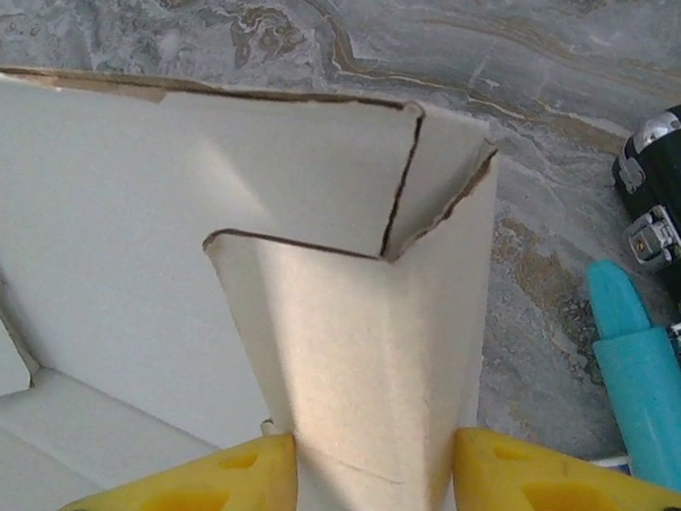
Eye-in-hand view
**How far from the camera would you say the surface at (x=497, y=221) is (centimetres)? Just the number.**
29.1

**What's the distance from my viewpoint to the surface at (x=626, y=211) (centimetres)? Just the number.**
27.8

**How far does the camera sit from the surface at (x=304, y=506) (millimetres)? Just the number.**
108

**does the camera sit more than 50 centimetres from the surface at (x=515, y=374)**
No

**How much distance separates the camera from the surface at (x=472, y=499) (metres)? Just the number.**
0.077

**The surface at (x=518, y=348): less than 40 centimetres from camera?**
Yes

